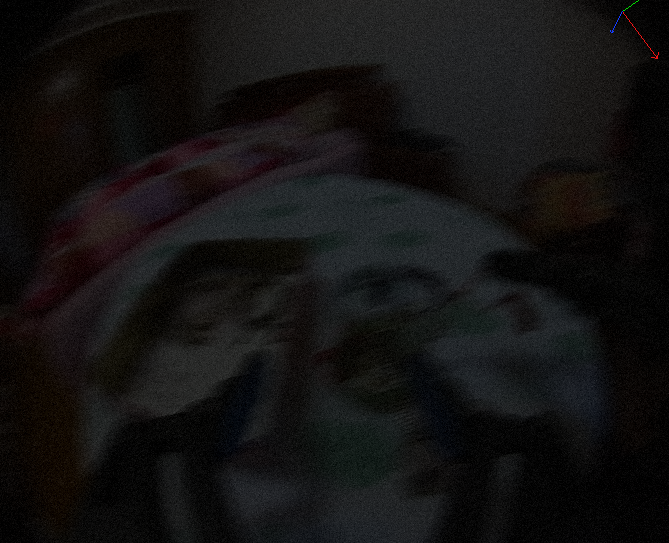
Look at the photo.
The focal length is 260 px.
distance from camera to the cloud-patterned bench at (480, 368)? 180 mm.
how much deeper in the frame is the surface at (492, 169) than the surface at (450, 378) 1253 mm.
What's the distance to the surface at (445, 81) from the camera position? 1209 mm.
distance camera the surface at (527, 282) 115 mm.
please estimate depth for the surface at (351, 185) 465 mm.
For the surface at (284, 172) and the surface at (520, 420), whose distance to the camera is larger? The surface at (284, 172).
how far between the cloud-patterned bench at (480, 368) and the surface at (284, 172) 1181 mm.
